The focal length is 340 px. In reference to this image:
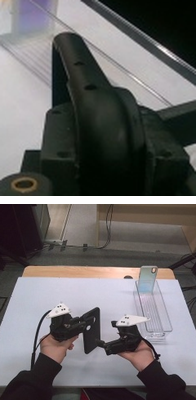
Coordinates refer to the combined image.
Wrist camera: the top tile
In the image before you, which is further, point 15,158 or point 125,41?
point 125,41

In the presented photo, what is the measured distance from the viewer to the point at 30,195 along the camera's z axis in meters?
0.07

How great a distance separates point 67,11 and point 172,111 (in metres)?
0.40

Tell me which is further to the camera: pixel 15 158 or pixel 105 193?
pixel 15 158

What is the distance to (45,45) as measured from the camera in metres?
0.44

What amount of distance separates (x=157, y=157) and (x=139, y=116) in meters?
0.02

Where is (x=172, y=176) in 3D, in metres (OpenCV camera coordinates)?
(0.017, 0.018, 0.080)

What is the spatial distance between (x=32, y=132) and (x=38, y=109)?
34 millimetres

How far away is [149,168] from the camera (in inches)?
3.22

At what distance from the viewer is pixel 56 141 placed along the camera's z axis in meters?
0.09

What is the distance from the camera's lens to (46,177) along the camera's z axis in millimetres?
75

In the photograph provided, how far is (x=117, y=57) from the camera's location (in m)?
0.49

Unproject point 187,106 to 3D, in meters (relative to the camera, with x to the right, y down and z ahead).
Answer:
(0.046, 0.005, 0.184)

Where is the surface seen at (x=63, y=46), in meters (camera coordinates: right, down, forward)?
(-0.014, -0.021, 0.143)

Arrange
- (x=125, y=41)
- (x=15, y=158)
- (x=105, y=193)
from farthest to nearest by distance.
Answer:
(x=125, y=41) > (x=15, y=158) > (x=105, y=193)

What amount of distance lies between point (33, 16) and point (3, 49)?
0.05 meters

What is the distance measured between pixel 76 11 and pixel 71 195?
0.51 metres

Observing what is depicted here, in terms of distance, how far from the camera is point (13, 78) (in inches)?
14.31

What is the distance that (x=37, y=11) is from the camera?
0.40 m

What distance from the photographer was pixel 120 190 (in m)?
0.08

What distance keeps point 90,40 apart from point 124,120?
42.6 centimetres

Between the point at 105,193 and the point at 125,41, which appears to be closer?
the point at 105,193

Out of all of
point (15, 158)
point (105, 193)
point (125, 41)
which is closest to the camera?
point (105, 193)
